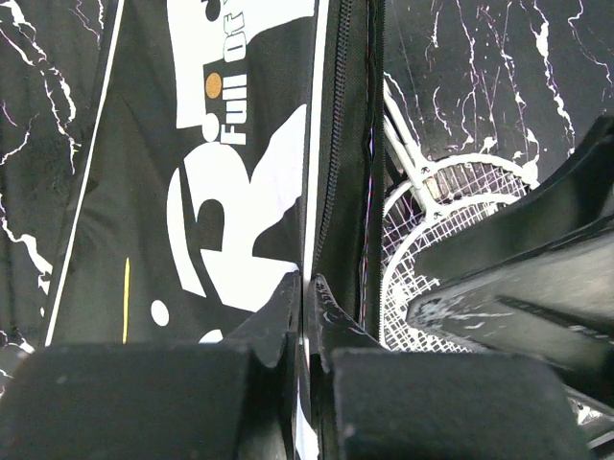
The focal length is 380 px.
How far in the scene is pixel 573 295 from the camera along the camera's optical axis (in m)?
0.132

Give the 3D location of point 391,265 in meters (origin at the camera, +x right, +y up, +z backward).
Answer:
(0.065, -0.025, -0.292)

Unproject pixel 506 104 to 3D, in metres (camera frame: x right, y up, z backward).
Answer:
(0.167, 0.109, -0.313)

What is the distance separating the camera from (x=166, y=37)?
21.0cm

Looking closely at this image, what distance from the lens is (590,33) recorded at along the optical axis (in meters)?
0.322

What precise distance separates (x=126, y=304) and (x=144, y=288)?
0.88 inches

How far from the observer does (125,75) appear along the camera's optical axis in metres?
0.235

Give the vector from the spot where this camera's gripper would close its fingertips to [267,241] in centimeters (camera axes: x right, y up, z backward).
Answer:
(-1.6, 1.6, -1.2)

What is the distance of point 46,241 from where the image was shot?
0.253 metres

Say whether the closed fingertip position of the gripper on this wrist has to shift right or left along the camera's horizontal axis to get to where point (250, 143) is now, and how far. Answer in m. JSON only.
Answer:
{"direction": "left", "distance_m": 0.024}

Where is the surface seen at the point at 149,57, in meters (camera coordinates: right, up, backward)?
(-0.095, 0.105, -0.221)

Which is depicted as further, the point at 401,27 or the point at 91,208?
the point at 401,27

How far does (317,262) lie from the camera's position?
12.8 cm

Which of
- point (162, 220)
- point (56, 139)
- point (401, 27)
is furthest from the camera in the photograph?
point (401, 27)

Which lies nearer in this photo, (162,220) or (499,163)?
(162,220)

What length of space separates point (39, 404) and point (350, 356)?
2.6 cm

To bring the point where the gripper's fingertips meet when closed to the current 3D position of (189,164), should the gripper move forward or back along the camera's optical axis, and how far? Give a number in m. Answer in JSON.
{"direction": "forward", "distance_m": 0.051}

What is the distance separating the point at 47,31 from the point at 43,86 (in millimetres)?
36

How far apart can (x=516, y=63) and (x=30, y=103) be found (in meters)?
0.369

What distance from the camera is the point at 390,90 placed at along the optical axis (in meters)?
0.292

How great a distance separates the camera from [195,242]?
0.648 ft

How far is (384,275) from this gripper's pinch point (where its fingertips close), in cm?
15.6

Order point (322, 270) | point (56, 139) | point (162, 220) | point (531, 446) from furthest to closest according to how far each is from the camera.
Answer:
1. point (56, 139)
2. point (162, 220)
3. point (322, 270)
4. point (531, 446)

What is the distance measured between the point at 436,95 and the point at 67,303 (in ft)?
1.034

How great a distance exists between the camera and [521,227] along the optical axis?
186 millimetres

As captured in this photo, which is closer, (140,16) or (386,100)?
(140,16)

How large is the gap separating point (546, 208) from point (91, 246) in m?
0.274
